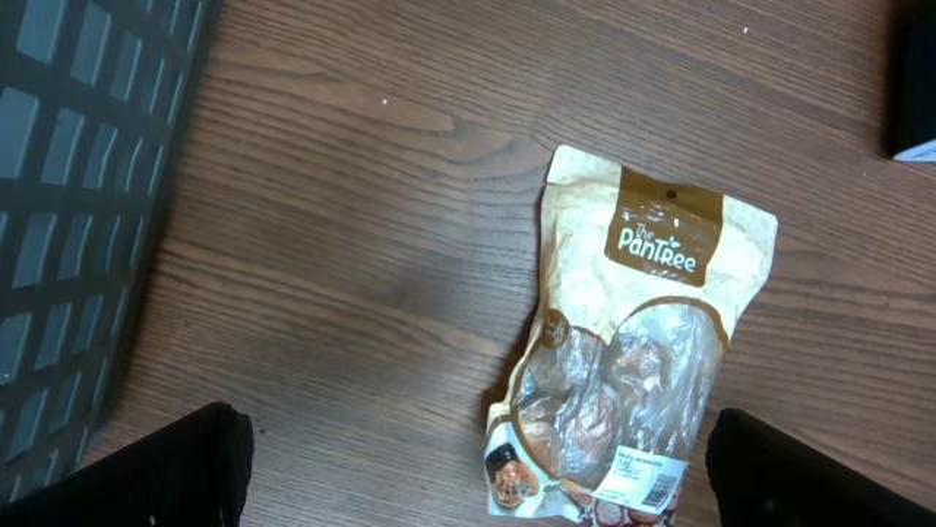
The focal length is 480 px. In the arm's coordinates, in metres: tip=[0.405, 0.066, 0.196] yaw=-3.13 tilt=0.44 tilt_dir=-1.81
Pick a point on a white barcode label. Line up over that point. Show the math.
White barcode label: pixel (638, 485)
Going straight down, the gripper lands at: (429, 309)
Error right in the image ≈ 0.123 m
Error up in the image ≈ -0.100 m
Image right, in the arm's axes = (cos(yaw), sin(yaw)) = (cos(-3.13), sin(-3.13)) = (-1.000, -0.012)
Image up, in the arm's axes = (-sin(yaw), cos(yaw)) = (0.012, -1.000)
Move = error right * image right + error up * image up = 0.123 * (-1.000, -0.012) + (-0.100) * (0.012, -1.000) = (-0.124, 0.099) m
New position = tip + move = (0.405, 0.066) + (-0.124, 0.099) = (0.281, 0.165) m
Length of the move = sqrt((-0.124)^2 + 0.099^2) = 0.159 m
Lined up to begin with (within 0.02 m)? 0.159 >= 0.02, so no
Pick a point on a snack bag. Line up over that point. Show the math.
Snack bag: pixel (658, 248)
Going straight down, the gripper lands at: (429, 309)
Error right in the image ≈ 0.138 m
Error up in the image ≈ 0.040 m
Image right, in the arm's axes = (cos(yaw), sin(yaw)) = (cos(-3.13), sin(-3.13)) = (-1.000, -0.012)
Image up, in the arm's axes = (-sin(yaw), cos(yaw)) = (0.012, -1.000)
Move = error right * image right + error up * image up = 0.138 * (-1.000, -0.012) + 0.040 * (0.012, -1.000) = (-0.138, -0.042) m
New position = tip + move = (0.405, 0.066) + (-0.138, -0.042) = (0.267, 0.024) m
Length of the move = sqrt((-0.138)^2 + (-0.042)^2) = 0.144 m
Lined up to begin with (within 0.02 m)? 0.144 >= 0.02, so no
